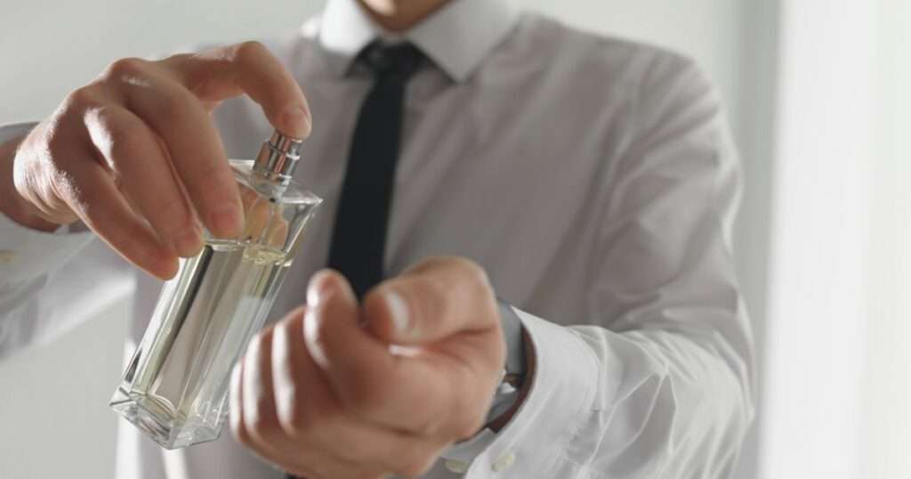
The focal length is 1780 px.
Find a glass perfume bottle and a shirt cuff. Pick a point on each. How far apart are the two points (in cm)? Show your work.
Glass perfume bottle: pixel (217, 306), depth ≈ 81.2 cm
Shirt cuff: pixel (537, 410), depth ≈ 80.0 cm
Offset in the image plane ≈ 15.3 cm
Depth offset = 81.2 - 80.0 = 1.2 cm
Distance = sqrt(offset in the image plane^2 + depth offset^2) = sqrt(15.3^2 + 1.2^2) = 15.3 cm
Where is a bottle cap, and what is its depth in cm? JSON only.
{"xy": [278, 158], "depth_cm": 78.5}
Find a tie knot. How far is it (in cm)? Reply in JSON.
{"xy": [391, 60], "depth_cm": 120.5}
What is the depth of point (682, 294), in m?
1.057
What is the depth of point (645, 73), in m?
1.210
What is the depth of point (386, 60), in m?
1.206
